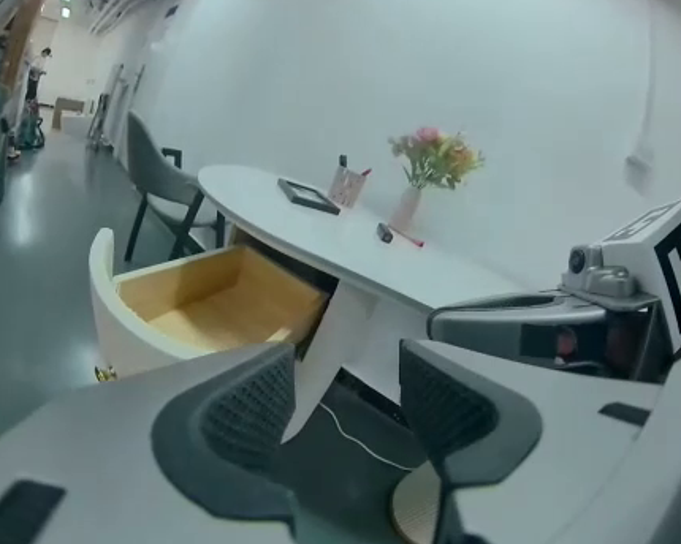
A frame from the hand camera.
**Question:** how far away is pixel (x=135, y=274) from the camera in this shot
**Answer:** Somewhere near 30.4 centimetres.

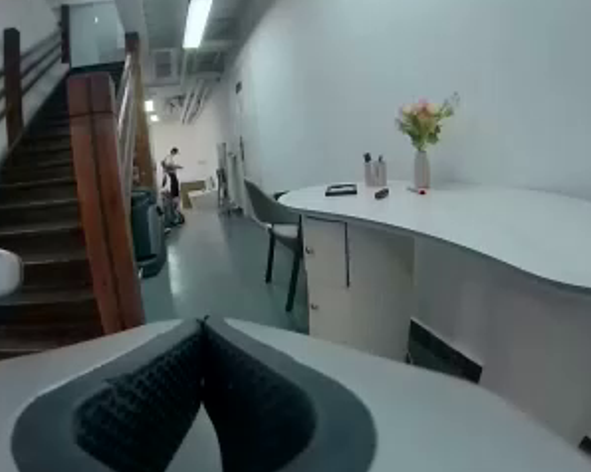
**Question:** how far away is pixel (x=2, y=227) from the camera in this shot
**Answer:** Somewhere near 156.3 centimetres.

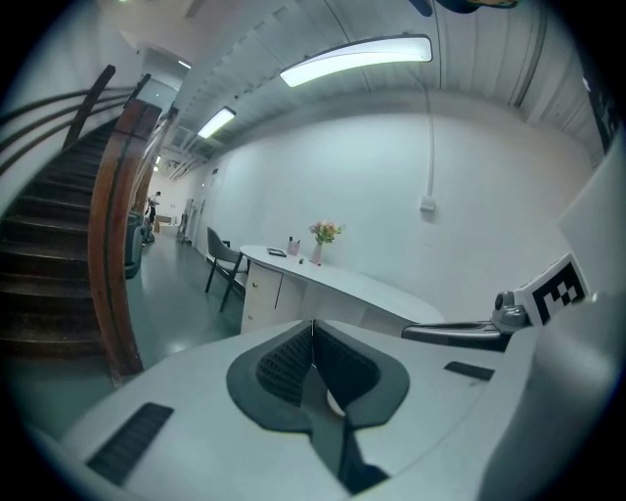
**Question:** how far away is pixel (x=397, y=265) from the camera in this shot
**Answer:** Somewhere near 96.3 centimetres.

